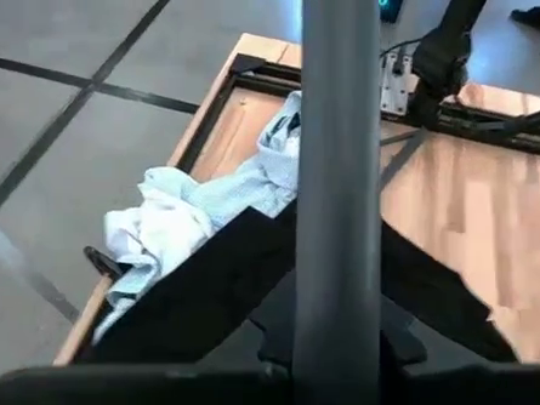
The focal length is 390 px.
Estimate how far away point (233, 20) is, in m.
2.401
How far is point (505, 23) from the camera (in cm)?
250.5
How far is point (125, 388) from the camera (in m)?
0.035
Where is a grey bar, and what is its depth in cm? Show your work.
Pixel: (336, 261)
Endpoints: (299, 216), (379, 218)
Apparent size = sqrt((379 - 299)^2 + (218 - 216)^2) = 80 px
True size: about 1.2 cm
Depth = focal length * true size / apparent size = 390 * 1.2 / 80 = 5.8 cm
